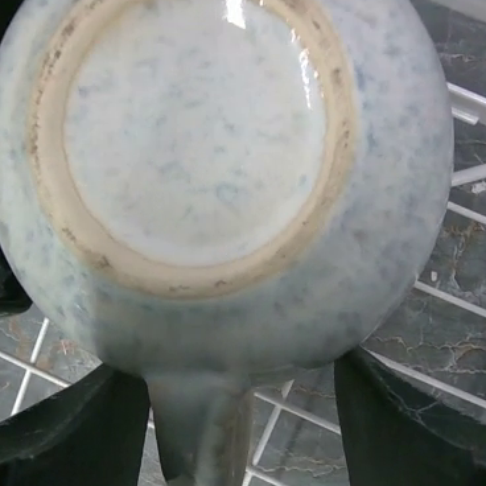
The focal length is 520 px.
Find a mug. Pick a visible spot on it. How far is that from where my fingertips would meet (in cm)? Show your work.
Where the fingertips would meet: pixel (241, 357), depth ≈ 14.9 cm
Mug: pixel (217, 157), depth ≈ 8.0 cm
Forward = object depth − fingertip depth = 8.0 − 14.9 = -6.9 cm
Right of the fingertips ≈ -0.3 cm
Down from the fingertips ≈ -3.9 cm
Total distance = √(forward² + right² + down²) = √((-6.9)² + (-0.3)² + (-3.9)²) = 7.9 cm
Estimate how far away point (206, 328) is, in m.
0.087
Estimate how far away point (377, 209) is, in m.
0.083
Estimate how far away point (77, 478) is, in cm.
8.4
